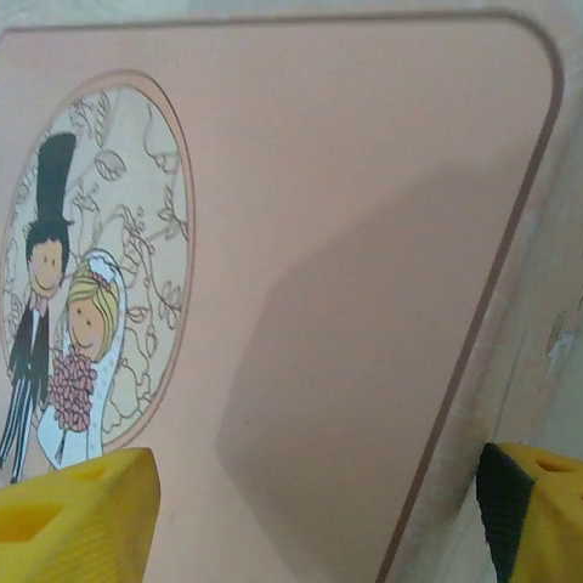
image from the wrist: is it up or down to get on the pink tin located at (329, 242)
Up, in the camera frame.

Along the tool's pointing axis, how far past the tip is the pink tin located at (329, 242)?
0.7 inches or so.

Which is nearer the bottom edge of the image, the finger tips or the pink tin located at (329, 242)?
The finger tips are nearer the bottom of the image than the pink tin located at (329, 242).

